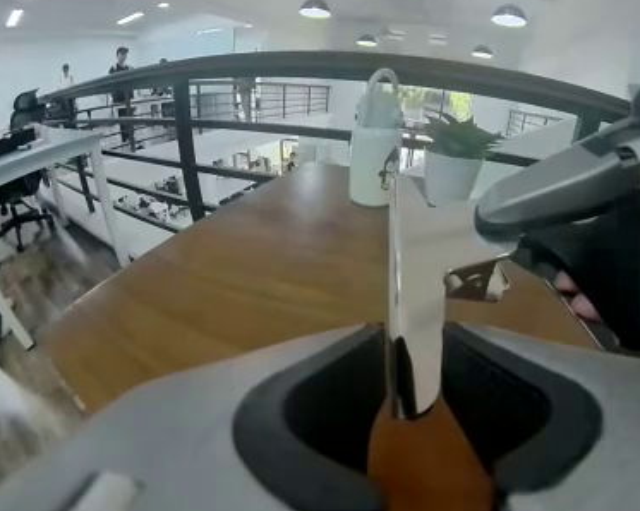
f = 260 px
point [398, 427] depth from viewpoint (centimetres)	15.4
viewer distance to point [323, 198] (centimetres)	45.0
estimated depth of point [474, 252] (centimetres)	11.1
3D distance between point [323, 198] and point [398, 427] (centimetres)	36.6
farther of point [287, 357] and point [222, 338]	point [222, 338]
point [354, 276] observed depth (centimetres)	28.0
depth to point [289, 223] (centimetres)	37.9
point [474, 252] → point [289, 223] length (centimetres)	29.6
